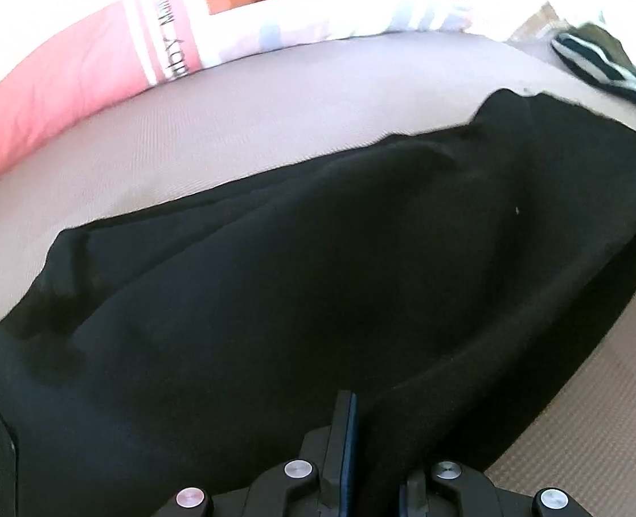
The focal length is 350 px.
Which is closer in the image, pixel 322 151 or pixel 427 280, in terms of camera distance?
pixel 427 280

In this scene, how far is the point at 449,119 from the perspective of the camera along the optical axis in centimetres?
28.8

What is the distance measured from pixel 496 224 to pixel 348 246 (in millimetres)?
85

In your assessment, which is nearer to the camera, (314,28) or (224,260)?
(224,260)

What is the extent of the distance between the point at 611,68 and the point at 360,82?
0.696 m

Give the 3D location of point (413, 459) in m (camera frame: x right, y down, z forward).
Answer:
(0.024, 0.052, 0.078)

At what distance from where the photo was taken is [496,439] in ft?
0.357

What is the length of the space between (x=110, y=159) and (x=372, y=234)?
283 millimetres

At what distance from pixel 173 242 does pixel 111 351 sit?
68 mm

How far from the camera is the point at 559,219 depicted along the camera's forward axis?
0.176 metres

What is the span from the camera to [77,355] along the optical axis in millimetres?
141

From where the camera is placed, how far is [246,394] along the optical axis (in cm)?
12.5

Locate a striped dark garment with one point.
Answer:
(614, 67)

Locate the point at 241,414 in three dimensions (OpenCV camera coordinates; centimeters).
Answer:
(-3.0, 5.7, 12.0)

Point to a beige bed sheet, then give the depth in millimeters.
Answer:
[266,118], 304 millimeters

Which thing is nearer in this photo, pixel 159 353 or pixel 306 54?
pixel 159 353

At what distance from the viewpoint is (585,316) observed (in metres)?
0.138

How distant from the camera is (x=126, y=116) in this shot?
368mm

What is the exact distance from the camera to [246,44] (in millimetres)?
423
